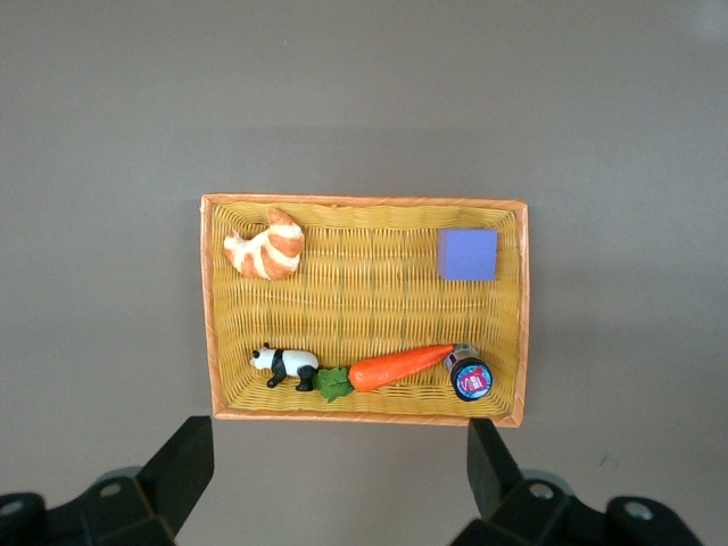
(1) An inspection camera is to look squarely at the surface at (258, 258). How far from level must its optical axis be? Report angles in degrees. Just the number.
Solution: 80
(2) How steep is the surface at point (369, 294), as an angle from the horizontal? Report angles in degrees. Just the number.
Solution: 1
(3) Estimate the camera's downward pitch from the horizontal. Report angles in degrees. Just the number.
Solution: 84
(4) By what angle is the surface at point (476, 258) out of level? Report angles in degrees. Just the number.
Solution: 1
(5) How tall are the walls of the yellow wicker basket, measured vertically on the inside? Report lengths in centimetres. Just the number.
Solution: 6.3
